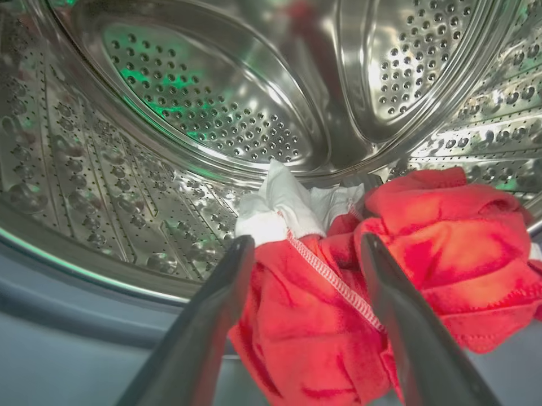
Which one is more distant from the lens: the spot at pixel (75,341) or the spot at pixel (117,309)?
spot at pixel (117,309)

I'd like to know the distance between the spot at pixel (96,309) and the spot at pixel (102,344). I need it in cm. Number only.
2

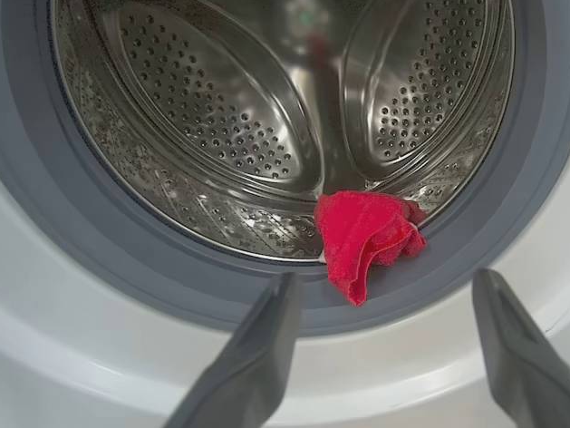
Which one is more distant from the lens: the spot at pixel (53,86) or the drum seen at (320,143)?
drum seen at (320,143)

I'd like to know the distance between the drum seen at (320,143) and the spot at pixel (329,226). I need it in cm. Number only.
28

